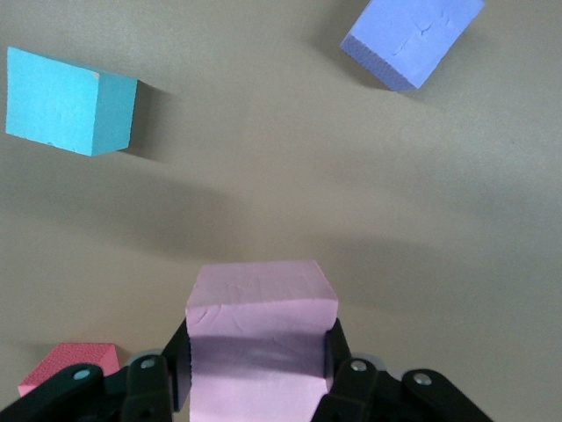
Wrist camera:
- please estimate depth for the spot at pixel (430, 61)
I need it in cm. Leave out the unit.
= 22
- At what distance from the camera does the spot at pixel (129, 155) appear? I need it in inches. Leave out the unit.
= 12
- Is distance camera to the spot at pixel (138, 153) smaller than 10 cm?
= No.
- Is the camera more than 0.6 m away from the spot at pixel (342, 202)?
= No.
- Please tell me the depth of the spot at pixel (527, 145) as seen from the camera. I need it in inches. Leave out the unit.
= 12
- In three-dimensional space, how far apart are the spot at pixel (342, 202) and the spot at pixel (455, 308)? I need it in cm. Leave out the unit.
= 16
